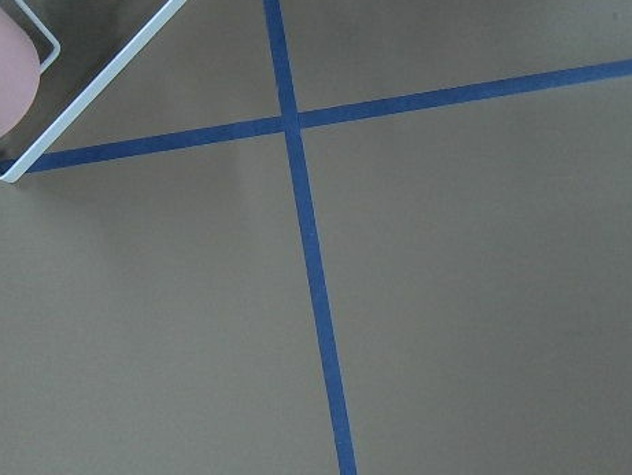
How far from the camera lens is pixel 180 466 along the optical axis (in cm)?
38.1

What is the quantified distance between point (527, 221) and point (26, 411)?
32.4 centimetres

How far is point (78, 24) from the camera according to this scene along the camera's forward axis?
39.8 cm

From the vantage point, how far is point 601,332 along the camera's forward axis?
0.381 meters

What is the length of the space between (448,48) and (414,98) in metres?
0.037

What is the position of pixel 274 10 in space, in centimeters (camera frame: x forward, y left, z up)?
(39.7, 2.5, 13.9)

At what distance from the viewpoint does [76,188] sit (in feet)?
1.289

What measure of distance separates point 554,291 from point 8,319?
0.331 m

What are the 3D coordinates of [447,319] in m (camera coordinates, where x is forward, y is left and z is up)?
(0.383, -0.080, -0.049)

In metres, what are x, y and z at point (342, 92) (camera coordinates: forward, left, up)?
(0.393, -0.016, 0.088)

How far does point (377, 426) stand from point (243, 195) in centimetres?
16.1

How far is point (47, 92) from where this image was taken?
396 mm

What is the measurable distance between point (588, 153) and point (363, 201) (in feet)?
0.460

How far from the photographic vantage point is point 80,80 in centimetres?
39.6

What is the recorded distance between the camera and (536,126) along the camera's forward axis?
39.0cm

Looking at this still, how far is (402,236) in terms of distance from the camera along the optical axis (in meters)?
0.387

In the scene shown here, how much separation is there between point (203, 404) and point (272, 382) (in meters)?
0.043

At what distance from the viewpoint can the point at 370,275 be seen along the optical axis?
38.6 cm
